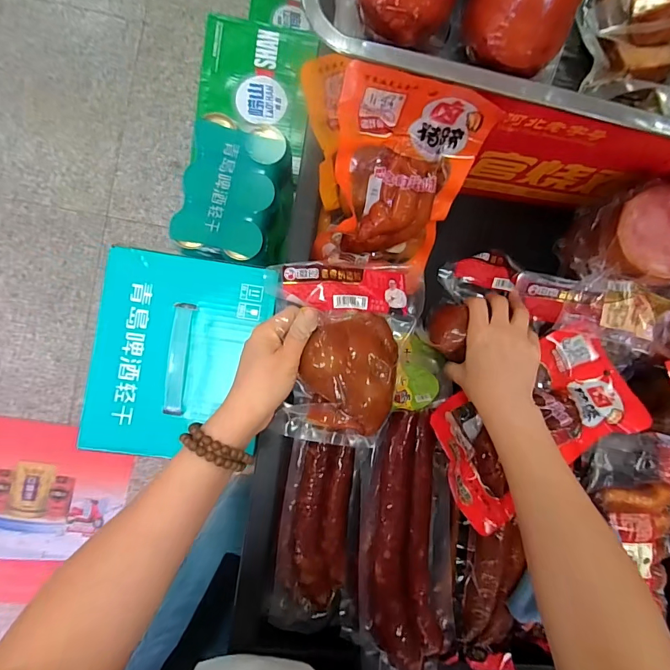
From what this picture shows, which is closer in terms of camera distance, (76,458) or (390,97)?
(390,97)

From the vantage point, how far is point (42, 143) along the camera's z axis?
122.3 cm

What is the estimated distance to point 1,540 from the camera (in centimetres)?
111.1

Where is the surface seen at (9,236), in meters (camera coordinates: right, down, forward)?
(-0.940, -0.283, 1.182)

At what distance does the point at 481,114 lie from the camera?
0.334m

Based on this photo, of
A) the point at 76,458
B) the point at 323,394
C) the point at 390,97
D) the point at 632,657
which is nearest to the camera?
the point at 632,657

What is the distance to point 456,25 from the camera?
0.281 meters

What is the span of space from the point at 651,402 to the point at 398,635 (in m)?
0.390

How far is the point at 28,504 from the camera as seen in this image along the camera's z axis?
43.94 inches

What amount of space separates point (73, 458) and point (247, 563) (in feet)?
3.294

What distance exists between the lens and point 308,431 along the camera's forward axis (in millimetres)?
378

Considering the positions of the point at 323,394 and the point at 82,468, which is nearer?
the point at 323,394

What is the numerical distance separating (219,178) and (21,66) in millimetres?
1245

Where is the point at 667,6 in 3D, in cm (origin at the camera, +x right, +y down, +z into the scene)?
(21.6, -21.2, 26.1)

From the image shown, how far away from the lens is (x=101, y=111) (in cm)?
125.0

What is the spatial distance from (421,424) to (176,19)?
5.028 feet

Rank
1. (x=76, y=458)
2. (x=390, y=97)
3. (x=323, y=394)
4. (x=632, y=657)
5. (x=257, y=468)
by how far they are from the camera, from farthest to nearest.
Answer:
1. (x=76, y=458)
2. (x=257, y=468)
3. (x=323, y=394)
4. (x=390, y=97)
5. (x=632, y=657)

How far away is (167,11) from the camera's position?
1305 millimetres

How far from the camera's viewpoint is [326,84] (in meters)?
0.322

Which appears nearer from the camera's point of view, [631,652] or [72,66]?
[631,652]

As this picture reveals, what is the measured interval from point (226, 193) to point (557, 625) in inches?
21.73

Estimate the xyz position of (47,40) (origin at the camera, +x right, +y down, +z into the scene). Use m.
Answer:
(-0.880, -0.900, 1.261)

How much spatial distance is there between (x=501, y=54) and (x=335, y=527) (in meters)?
0.427
